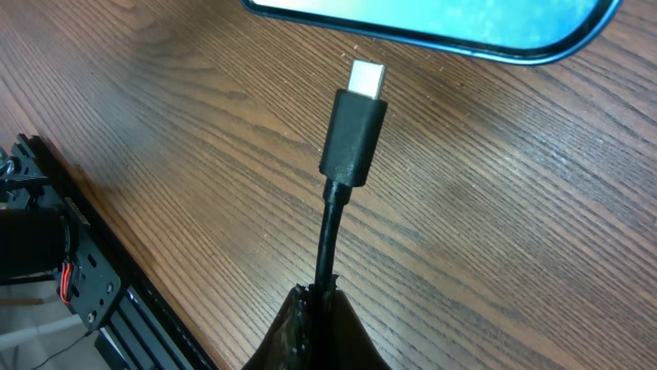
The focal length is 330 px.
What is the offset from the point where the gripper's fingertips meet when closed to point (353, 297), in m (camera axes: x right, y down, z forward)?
(0.021, 0.049, 0.149)

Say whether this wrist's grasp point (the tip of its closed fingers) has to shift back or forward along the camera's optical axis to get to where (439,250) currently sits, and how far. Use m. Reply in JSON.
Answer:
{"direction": "forward", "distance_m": 0.126}

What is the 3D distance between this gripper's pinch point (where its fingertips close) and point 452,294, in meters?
0.153

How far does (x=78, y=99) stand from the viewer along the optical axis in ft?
1.252

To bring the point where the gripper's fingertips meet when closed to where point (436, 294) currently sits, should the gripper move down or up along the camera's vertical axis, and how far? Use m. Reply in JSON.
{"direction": "down", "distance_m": 0.039}

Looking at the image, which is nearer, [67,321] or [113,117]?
[113,117]

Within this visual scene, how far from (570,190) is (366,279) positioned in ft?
0.454

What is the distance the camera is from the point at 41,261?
0.306 meters

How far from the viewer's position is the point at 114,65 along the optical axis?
14.05 inches

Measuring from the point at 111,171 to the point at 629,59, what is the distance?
438mm

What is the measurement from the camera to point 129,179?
0.343m

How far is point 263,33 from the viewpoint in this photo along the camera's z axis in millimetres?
279

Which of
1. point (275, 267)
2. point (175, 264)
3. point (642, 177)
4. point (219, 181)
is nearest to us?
point (642, 177)

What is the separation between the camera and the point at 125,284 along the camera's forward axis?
0.313m

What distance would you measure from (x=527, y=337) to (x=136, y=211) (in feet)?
1.153

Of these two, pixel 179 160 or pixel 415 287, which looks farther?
pixel 179 160

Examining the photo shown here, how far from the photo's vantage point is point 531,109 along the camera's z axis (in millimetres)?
201

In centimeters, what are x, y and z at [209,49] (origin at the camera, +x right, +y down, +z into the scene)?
(-10.5, -12.1, 30.2)

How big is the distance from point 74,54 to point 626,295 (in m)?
0.547

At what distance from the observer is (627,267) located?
18.2 centimetres

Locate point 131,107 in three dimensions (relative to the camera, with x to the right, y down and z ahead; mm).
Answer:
(-201, -79, 343)

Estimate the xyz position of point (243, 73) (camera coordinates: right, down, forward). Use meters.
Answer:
(-0.070, -0.094, 0.286)

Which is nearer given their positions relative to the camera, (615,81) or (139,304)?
(615,81)

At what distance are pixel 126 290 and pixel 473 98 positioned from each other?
0.344 meters

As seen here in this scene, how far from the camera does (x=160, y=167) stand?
1.067ft

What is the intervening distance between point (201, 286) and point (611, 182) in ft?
1.023

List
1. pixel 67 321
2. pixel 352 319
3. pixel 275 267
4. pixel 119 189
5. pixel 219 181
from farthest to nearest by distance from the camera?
pixel 67 321, pixel 119 189, pixel 219 181, pixel 275 267, pixel 352 319
